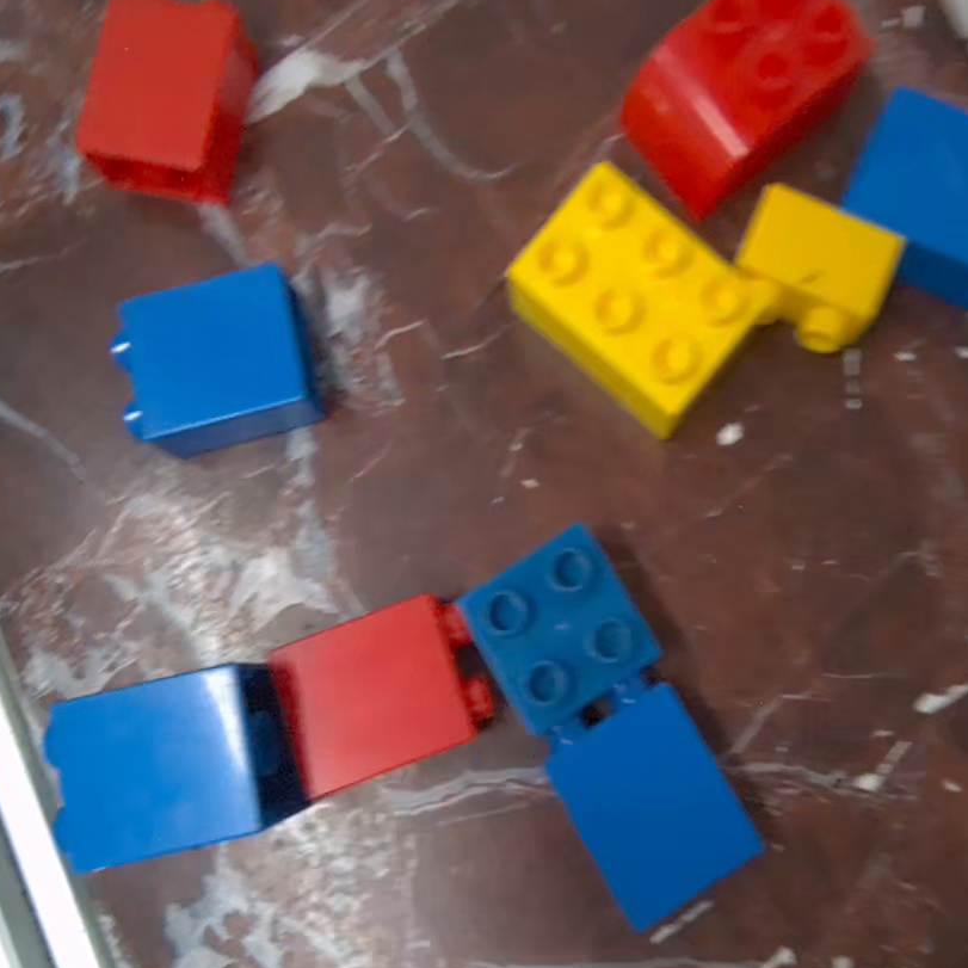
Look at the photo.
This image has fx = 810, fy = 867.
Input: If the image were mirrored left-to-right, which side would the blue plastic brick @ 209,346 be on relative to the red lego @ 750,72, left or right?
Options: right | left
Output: right
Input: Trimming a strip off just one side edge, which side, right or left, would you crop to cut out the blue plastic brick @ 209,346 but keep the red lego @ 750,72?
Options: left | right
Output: left
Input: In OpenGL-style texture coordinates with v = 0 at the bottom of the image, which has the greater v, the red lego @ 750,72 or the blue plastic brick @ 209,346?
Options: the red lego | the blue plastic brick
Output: the red lego
